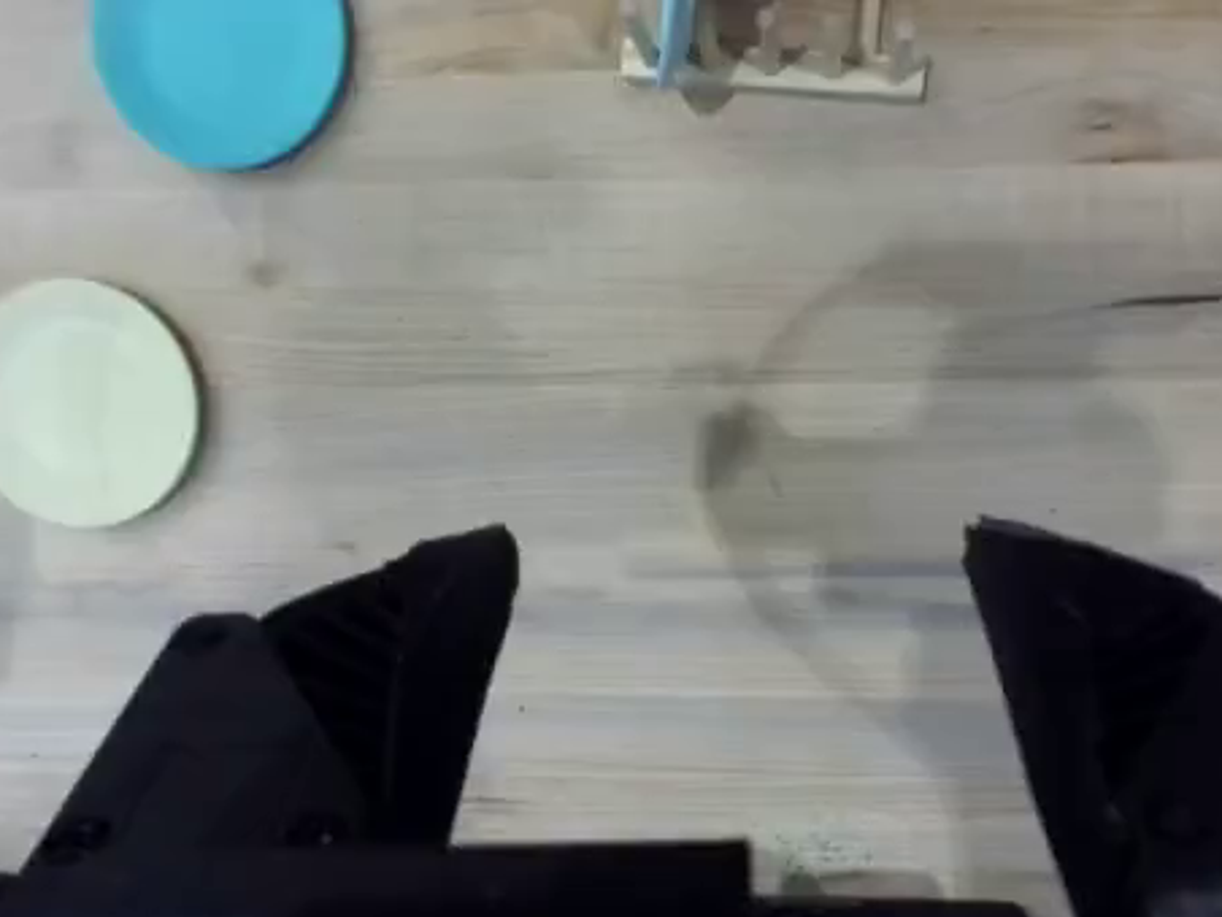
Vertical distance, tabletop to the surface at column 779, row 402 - 0 mm
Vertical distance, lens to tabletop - 442 mm
